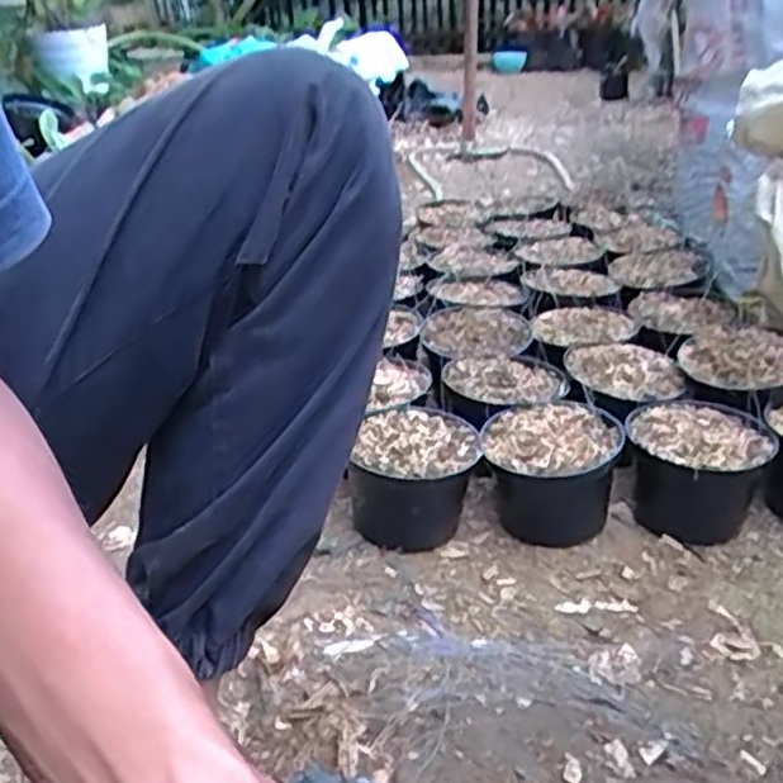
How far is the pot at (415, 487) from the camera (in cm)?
89.2
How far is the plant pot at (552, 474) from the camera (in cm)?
89.3
